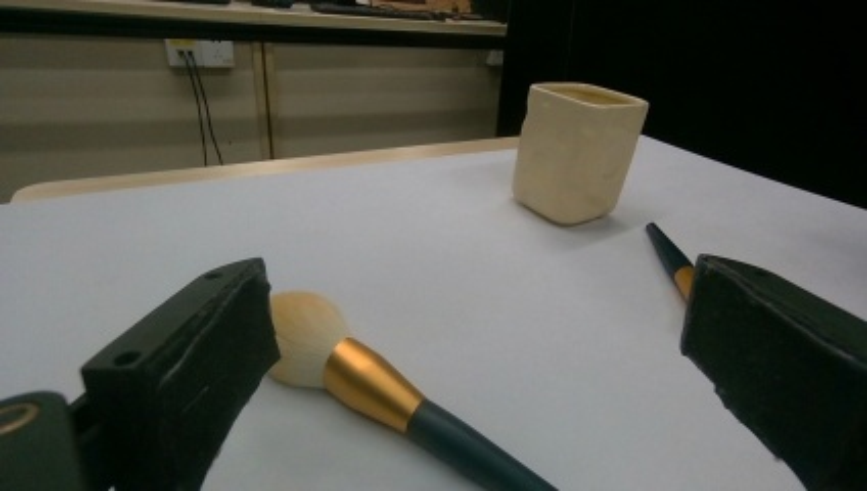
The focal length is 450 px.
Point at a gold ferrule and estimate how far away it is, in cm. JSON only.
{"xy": [364, 383], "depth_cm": 19.4}
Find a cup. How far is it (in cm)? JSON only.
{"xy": [585, 117], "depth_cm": 34.5}
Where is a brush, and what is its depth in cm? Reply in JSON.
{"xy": [326, 363], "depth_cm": 20.0}
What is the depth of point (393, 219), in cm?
37.8
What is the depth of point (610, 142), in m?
0.359
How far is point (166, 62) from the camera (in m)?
1.214
